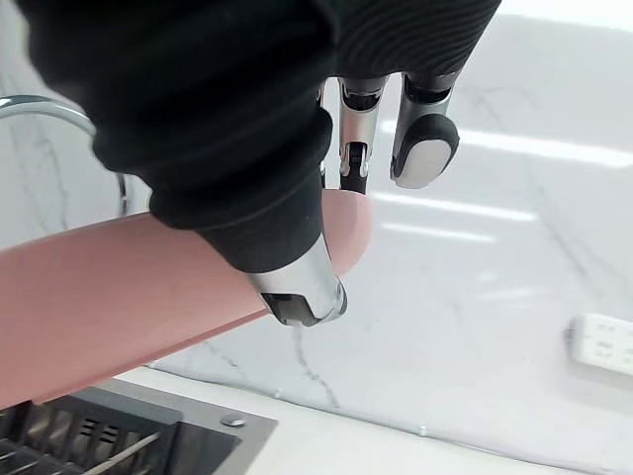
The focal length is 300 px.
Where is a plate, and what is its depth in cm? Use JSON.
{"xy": [120, 287], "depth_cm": 8.7}
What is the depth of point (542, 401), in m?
0.435
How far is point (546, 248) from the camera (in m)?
0.435
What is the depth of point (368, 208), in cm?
12.4
